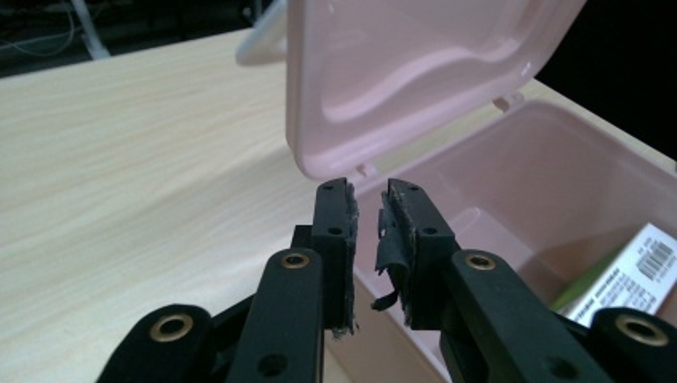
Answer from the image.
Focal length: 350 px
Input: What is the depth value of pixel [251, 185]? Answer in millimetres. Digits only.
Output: 329
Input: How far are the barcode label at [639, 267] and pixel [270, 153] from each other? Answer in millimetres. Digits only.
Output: 305
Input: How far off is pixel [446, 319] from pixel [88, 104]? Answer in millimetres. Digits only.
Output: 433
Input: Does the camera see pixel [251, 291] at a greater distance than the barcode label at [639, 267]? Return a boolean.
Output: True
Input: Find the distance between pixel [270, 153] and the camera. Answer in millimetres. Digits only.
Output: 359
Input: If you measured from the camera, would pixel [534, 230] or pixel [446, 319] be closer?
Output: pixel [446, 319]
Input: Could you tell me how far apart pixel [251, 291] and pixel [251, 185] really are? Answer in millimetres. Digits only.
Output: 105
